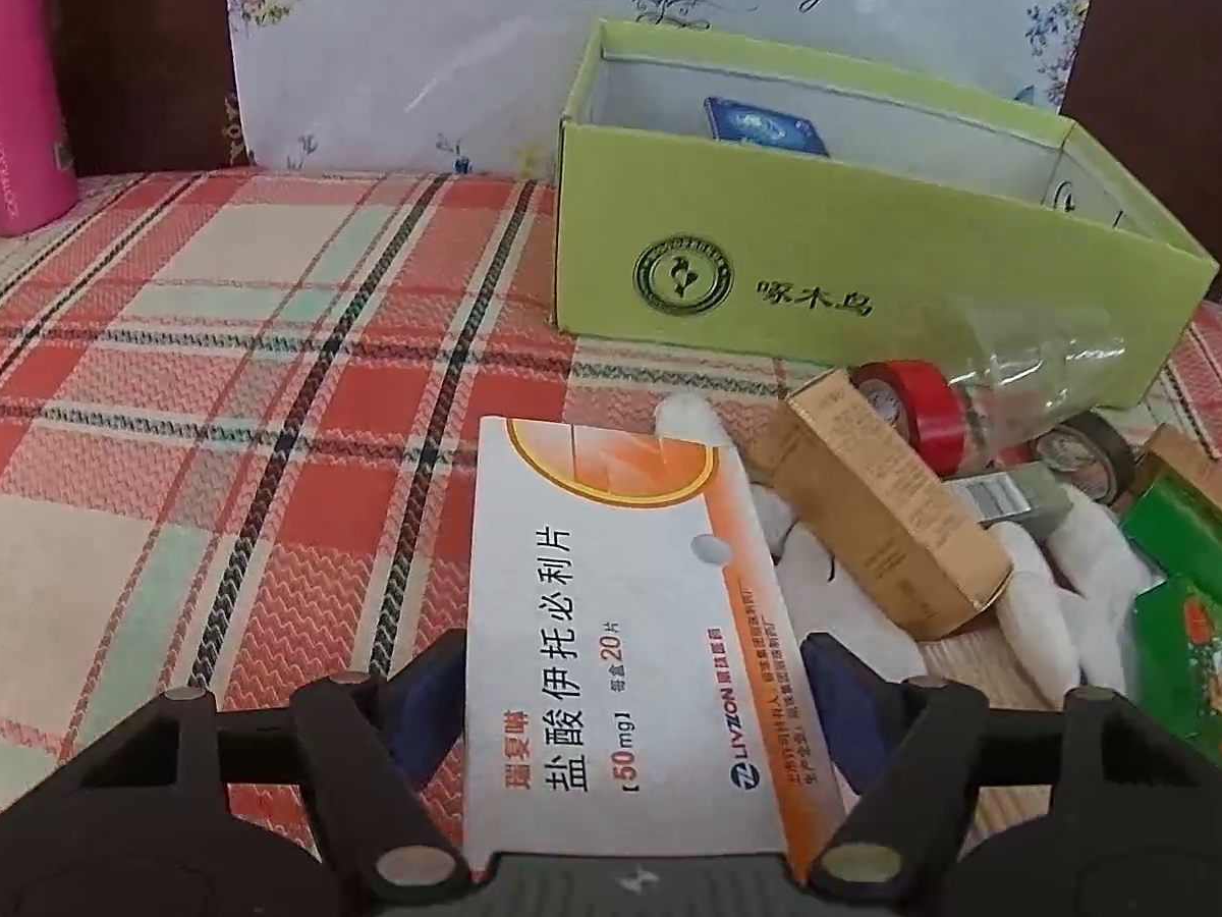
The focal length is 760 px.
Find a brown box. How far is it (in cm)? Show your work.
Position in the image: (831, 457)
Edge pixels: (832, 551), (926, 467)
Span in the image = sqrt((926 - 832)^2 + (551 - 467)^2) = 126 px
True span: about 3.7 cm
Distance = focal length * true span / span in the image = 760 * 3.7 / 126 = 22.3 cm
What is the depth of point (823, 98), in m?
0.36
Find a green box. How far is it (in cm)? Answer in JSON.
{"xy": [853, 256], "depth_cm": 25.9}
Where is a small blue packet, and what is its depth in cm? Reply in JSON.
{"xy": [735, 122], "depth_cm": 32.2}
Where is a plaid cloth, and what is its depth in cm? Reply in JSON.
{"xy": [180, 439], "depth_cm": 22.9}
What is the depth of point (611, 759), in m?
0.12
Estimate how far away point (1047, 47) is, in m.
0.34
